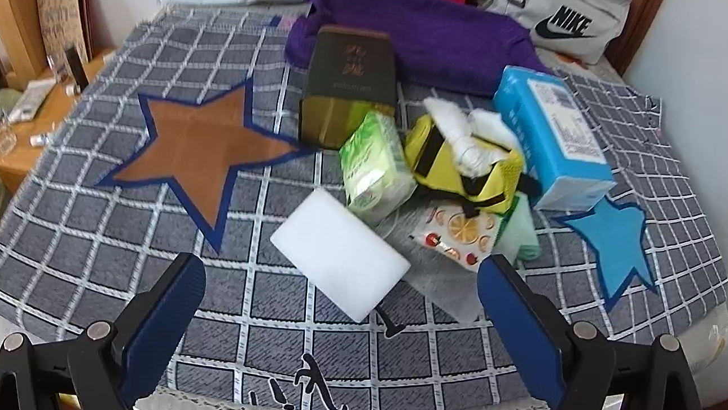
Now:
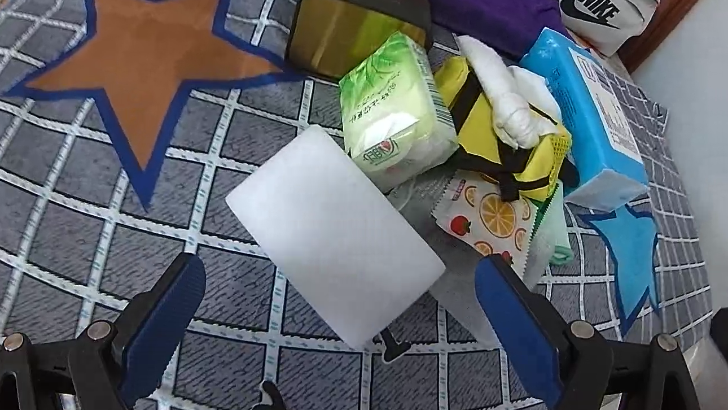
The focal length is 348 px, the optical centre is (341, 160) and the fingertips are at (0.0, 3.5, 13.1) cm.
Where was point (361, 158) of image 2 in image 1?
[353, 204]
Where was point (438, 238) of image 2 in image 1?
[420, 250]
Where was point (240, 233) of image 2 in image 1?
[282, 261]
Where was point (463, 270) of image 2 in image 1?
[438, 272]
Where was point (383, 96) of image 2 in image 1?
[364, 160]
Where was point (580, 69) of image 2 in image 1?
[537, 97]
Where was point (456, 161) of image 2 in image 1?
[427, 195]
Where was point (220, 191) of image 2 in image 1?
[266, 236]
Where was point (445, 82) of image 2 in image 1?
[413, 138]
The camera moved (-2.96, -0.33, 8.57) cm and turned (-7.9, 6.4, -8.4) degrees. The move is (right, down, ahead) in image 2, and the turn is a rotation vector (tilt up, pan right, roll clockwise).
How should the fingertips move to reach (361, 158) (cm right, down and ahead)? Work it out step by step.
In image 1: (353, 204)
Lens distortion: small
With the camera's turn undone = (353, 204) rotated by (7.9, -6.4, 8.4) degrees = (311, 154)
Parallax in x = 311 - 361 = -50 px
Pixels from centre = 311 - 341 = -30 px
Depth = (focal length * move right - pixels from centre * move ahead) / parallax = (348 * (-2.96) - (-30) * 8.57) / (-50) = (-1030.08 - (-257.1)) / (-50) = -772.98 / (-50) = 15.5 cm
Right of the camera = (x - centre x) * depth / focal length = (361 - 341) * 15.5 / 348 = 0.9 cm
Down from the camera = (y - centre y) * depth / focal length = (158 - 160) * 15.5 / 348 = -0.1 cm
From the fingertips = (right, down, depth) - fingertips = (0.9, -0.1, 15.5) - (0.0, 3.5, 13.1) = (0.9, -3.6, 2.4) cm
Is that point where the fingertips would close? no
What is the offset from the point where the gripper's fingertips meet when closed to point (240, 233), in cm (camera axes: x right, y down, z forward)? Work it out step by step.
In image 1: (282, 261)
Lens distortion: too large to triangulate
Depth ~ 15.4 cm
Right of the camera ~ -4.7 cm
Down from the camera ~ 3.4 cm
From the fingertips = (right, down, depth) - fingertips = (-4.7, 3.4, 15.4) - (0.0, 3.5, 13.1) = (-4.7, -0.1, 2.3) cm
Is that point where the fingertips would close? no
